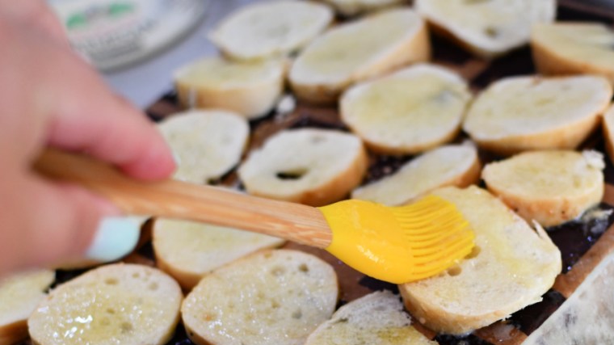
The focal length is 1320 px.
Tell me if the sliced baguette near (487,269) is beyond 30 centimeters from the camera. Answer yes or no.
Answer:
Yes
distance from camera to the wooden brush handle in centimeters? Answer in a sentence.
Answer:
The distance from the camera to the wooden brush handle comes out to 42.3 centimeters.
Point (469,108) closer than 36 centimeters to the lens? Answer yes or no.
Answer:
No
Give the depth of point (514,56) relative to the camera. (Unit: centimeters) Answer in a sentence.
Answer:
Seen from the camera, point (514,56) lies at a depth of 67.4 centimeters.
Tell me how far into the scene point (299,119) sits, measured from the camera. (Unit: centimeters) Answer in a sentence.
Answer:
The range from the camera to point (299,119) is 66.5 centimeters.
